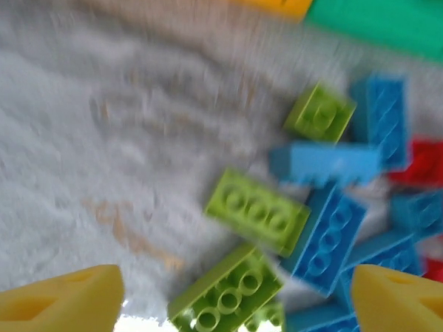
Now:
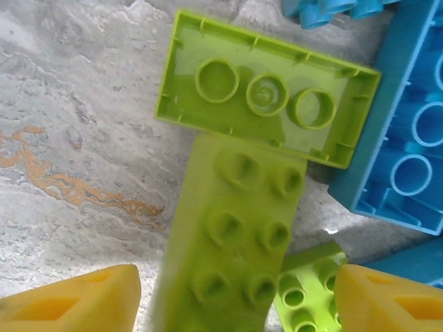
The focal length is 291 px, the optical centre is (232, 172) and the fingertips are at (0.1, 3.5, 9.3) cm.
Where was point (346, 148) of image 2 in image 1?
[291, 243]
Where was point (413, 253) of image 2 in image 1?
[315, 311]
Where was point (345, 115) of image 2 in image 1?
[292, 227]
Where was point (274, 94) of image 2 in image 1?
[262, 212]
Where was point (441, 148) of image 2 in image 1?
[330, 254]
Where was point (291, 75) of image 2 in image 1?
[270, 204]
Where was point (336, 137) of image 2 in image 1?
[287, 237]
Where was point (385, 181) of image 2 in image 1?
[306, 265]
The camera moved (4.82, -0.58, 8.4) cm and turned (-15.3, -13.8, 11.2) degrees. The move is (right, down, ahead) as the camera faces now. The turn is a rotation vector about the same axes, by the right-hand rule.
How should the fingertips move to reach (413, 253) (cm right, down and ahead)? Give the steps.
Same point in image 1: (315, 311)
Lens distortion: small
Corrected for the turn = (315, 311) rotated by (15.3, 13.8, -11.2) degrees = (407, 209)
Disparity in y = 209 - 253 = -44 px
Pixels from centre = 209 - 172 = 37 px
Depth = (focal length × move down - pixels from centre × move ahead) / disparity = (291 × (-0.58) - 37 × 8.4) / (-44) = (-168.78 - 310.8) / (-44) = -479.58 / (-44) = 10.9 cm
Right of the camera = (x - centre x) × depth / focal length = (413 - 232) × 10.9 / 291 = 6.8 cm
Down from the camera = (y - centre y) × depth / focal length = (253 - 172) × 10.9 / 291 = 3.0 cm
From the fingertips = (right, down, depth) - fingertips = (6.8, 3.0, 10.9) - (0.1, 3.5, 9.3) = (6.7, -0.5, 1.6) cm
Between the fingers? no
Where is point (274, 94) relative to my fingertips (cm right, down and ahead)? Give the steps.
Same point in image 1: (262, 212)
Lens distortion: small
Corrected for the turn = (262, 212) rotated by (15.3, 13.8, -11.2) degrees = (336, 120)
Disparity in x = 336 - 274 = 62 px
Pixels from centre = 336 - 232 = 104 px
Depth = (focal length × move right - pixels from centre × move ahead) / disparity = (291 × 4.82 - 104 × 8.4) / 62 = (1402.62 - 873.6) / 62 = 529.02 / 62 = 8.5 cm
Right of the camera = (x - centre x) × depth / focal length = (274 - 232) × 8.5 / 291 = 1.2 cm
Down from the camera = (y - centre y) × depth / focal length = (94 - 172) × 8.5 / 291 = -2.3 cm
From the fingertips = (right, down, depth) - fingertips = (1.2, -2.3, 8.5) - (0.1, 3.5, 9.3) = (1.1, -5.8, -0.8) cm
Between the fingers? no
